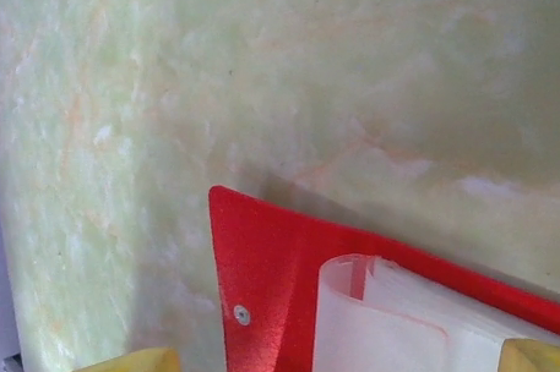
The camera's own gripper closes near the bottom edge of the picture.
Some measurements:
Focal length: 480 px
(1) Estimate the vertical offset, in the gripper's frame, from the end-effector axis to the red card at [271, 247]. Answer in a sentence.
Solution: The TCP, moving up or down in the gripper frame to center on the red card at [271, 247], needs to go 0.8 inches down.
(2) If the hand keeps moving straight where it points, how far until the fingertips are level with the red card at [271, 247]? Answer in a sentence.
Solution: Projected onto the approach axis, the distance from the fingertips to the red card at [271, 247] comes to 2.9 inches.
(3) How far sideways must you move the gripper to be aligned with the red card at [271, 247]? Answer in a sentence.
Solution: The arm's lateral step to align the jaws with the red card at [271, 247] is 0.9 inches left.
